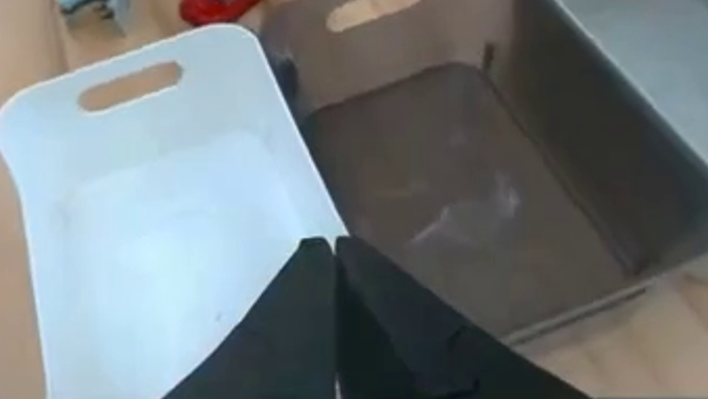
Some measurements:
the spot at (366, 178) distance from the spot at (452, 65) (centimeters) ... 10
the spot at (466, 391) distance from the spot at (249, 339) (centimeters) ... 2
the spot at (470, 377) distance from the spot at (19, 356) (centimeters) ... 33
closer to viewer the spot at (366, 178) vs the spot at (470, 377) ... spot at (470, 377)
